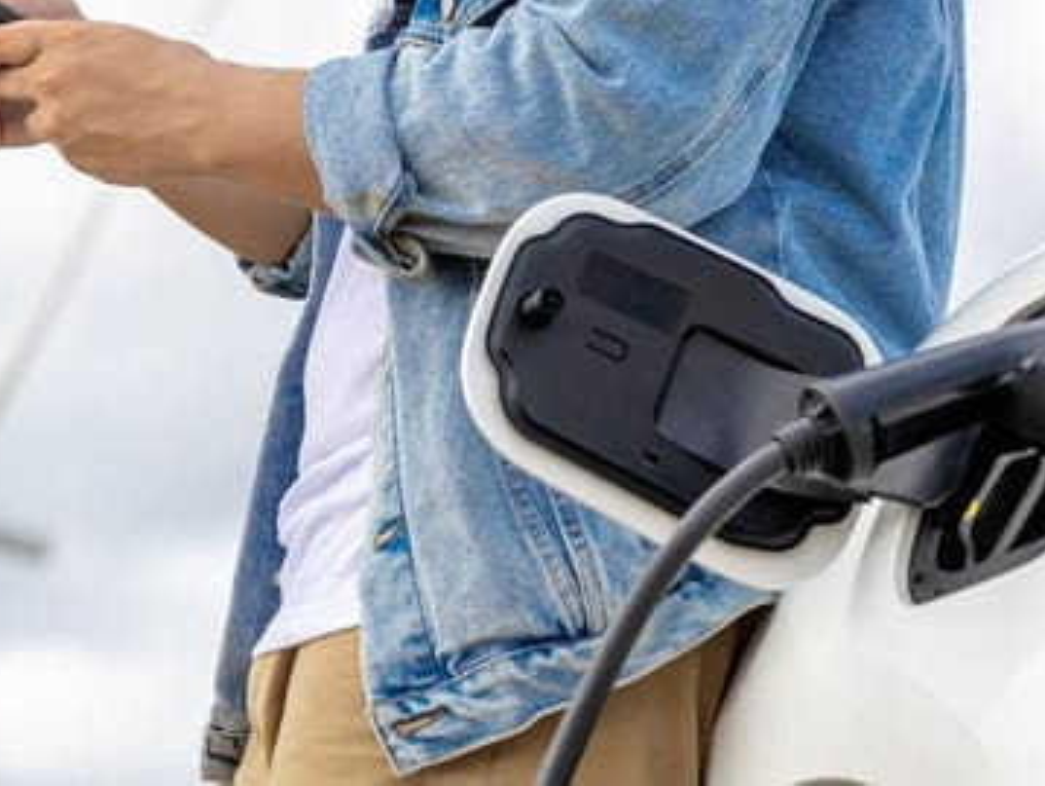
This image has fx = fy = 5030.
the charging plug handle depth	2.75 m
camera depth of the white t-shirt	3.39 m
distance the white t-shirt at pixel x=331, y=460 to the charging plug handle at pixel x=958, y=395	0.70 m
